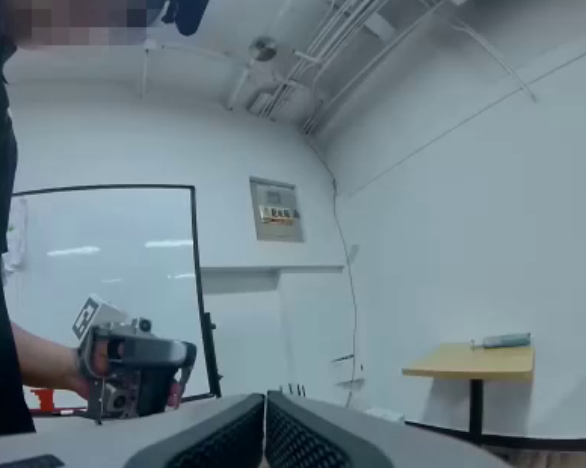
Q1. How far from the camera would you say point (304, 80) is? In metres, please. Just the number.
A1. 2.039

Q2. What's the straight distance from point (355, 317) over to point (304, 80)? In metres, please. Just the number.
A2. 2.238

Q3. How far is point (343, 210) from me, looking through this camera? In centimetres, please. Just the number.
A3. 225.4

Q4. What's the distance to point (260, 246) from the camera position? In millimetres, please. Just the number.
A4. 1640

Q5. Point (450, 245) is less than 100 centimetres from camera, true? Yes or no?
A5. No.

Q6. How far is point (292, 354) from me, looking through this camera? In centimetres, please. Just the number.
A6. 149.3

